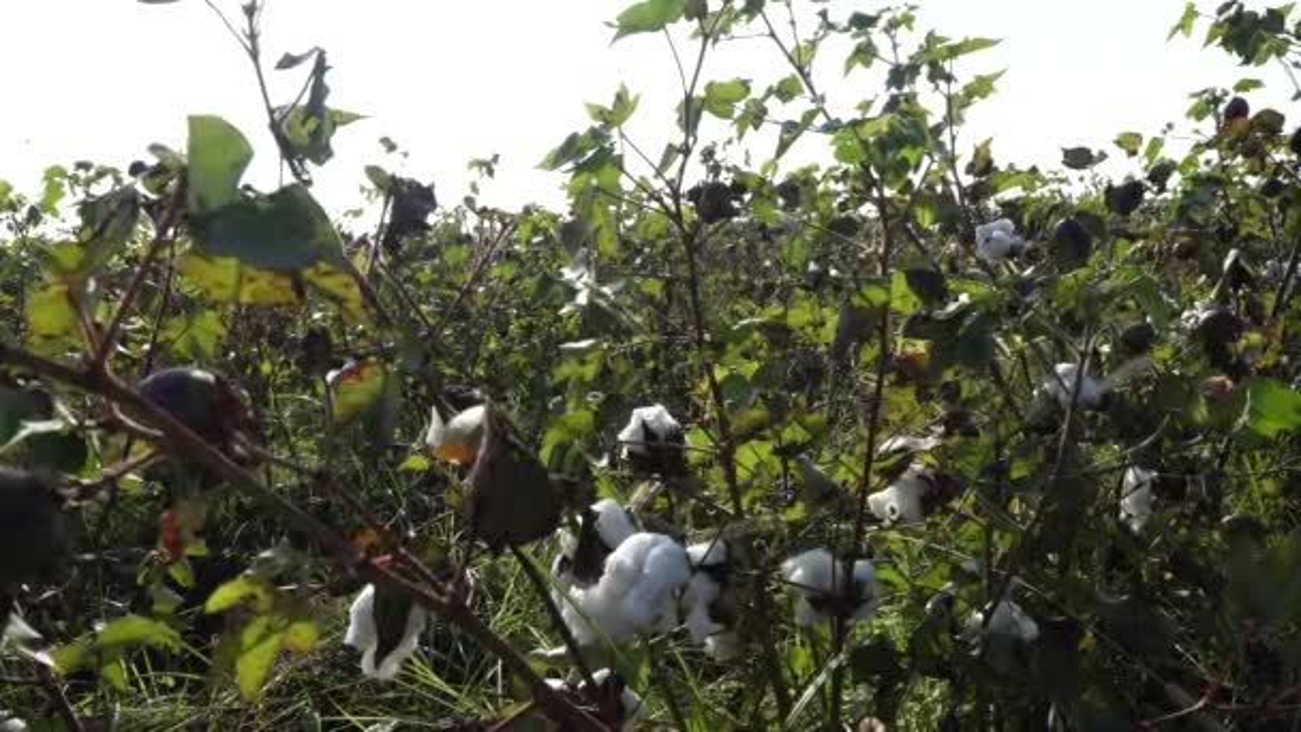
the seed pod located at (510, 491) or the open cotton boll located at (632, 591) nearer camera: The seed pod.
Euclidean distance point (508, 467) to point (197, 392): 12.3 cm.
point (508, 467) compared to point (1017, 292), nearer: Point (508, 467).
the green leaf located at (272, 232) range from camera: 72.6 cm.
Euclidean the open cotton boll located at (632, 591)–the seed pod located at (510, 491): 19.4 cm.
camera depth of point (202, 178): 71.9 cm.
range to point (197, 392): 76.6 cm.
